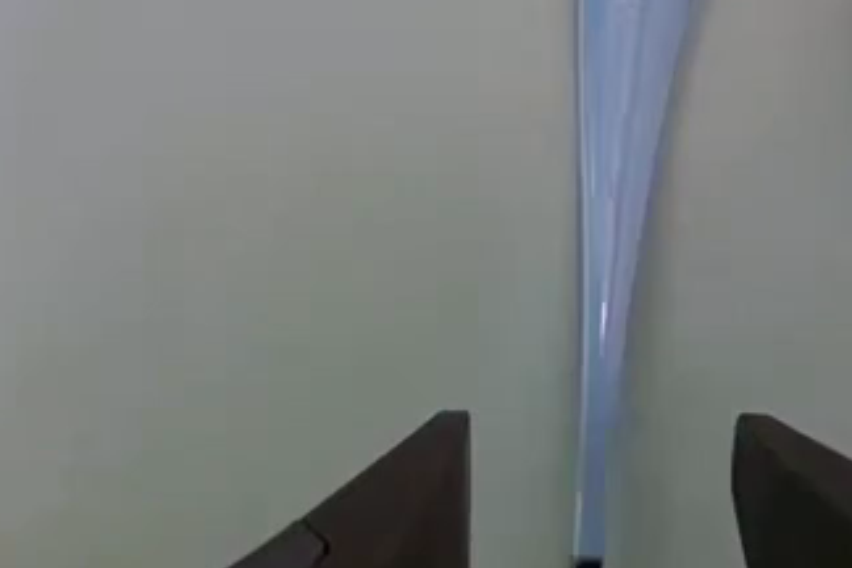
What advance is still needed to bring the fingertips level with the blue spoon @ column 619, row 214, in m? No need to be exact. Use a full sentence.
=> Along where the gripper points, the separation between its tips and the blue spoon @ column 619, row 214 is 0.03 m.
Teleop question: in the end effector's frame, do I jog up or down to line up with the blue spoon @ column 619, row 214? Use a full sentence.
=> In the gripper's own frame, the vertical direction toward the blue spoon @ column 619, row 214 is up.
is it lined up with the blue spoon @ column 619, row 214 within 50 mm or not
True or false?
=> True.
